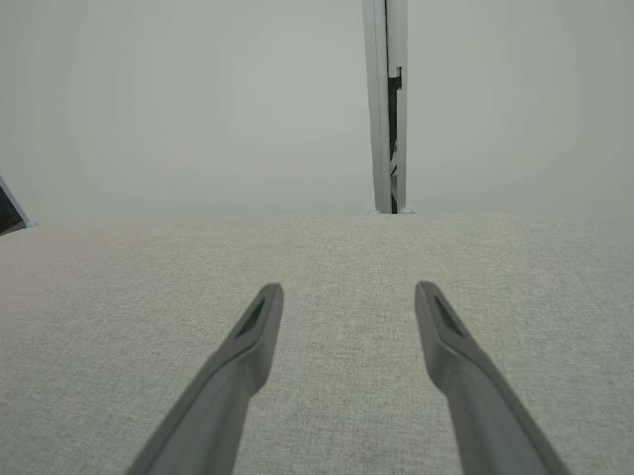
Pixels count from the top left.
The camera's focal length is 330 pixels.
Point (342,41) is how far from the camera, in cm? Reply in plain English.
In this image, the depth of point (342,41) is roughly 55.7 cm.
Please tell me the depth of point (177,223) as seen from the camera. Report lengths in cm. Reply in plain English.
Measured from the camera, point (177,223) is 46.6 cm away.
I need to know which is nearer the camera, point (252,375) or point (604,59). Reply in plain English.
In this photo, of point (252,375) and point (604,59), the one closer to the camera is point (252,375).
depth of point (591,166)
Report lengths in cm. Reply in plain English.
From the lens, point (591,166) is about 54.2 cm away.
